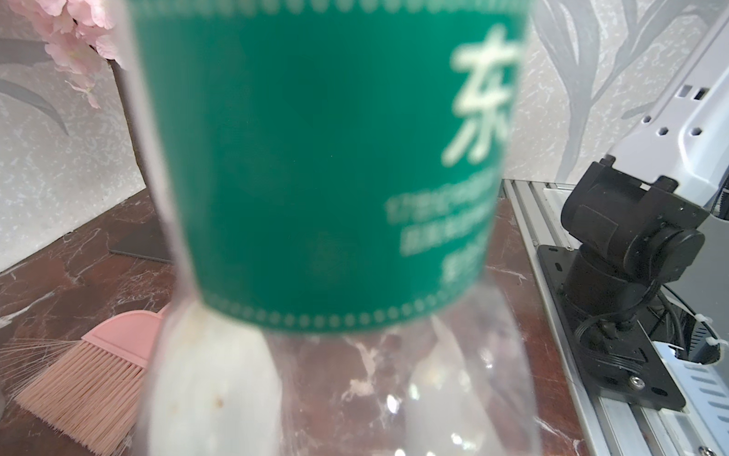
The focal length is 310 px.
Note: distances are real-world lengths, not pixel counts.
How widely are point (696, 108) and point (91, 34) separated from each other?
54.4 cm

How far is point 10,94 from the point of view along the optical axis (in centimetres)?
41.2

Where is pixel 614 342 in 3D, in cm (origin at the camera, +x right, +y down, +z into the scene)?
(24.0, 10.3, 32.3)

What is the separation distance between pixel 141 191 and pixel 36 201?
159 millimetres

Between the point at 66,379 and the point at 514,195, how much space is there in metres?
0.666

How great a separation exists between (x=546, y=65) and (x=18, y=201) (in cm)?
87.6

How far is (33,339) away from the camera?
1.039 ft

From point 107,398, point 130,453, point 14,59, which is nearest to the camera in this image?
point 130,453

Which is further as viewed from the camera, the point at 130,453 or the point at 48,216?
the point at 48,216

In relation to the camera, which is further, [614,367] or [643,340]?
[643,340]

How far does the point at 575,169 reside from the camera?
60.8 centimetres

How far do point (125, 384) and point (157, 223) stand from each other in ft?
0.950

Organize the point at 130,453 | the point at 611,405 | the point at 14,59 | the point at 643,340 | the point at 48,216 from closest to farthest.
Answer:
the point at 130,453, the point at 611,405, the point at 643,340, the point at 14,59, the point at 48,216

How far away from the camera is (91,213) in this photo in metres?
0.544

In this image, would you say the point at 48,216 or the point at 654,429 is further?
the point at 48,216

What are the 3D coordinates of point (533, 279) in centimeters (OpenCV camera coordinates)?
(21.3, 6.0, 41.4)

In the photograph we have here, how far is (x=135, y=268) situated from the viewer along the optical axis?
1.356 ft

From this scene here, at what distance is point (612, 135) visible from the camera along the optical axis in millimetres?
567

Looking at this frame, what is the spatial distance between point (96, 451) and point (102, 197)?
49.8 cm

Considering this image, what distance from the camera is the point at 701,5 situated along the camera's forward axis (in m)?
0.457

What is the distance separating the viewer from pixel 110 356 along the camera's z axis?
0.296 meters

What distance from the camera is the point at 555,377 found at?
30.9 centimetres

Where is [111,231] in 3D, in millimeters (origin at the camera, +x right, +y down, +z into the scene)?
(-422, 5, 481)
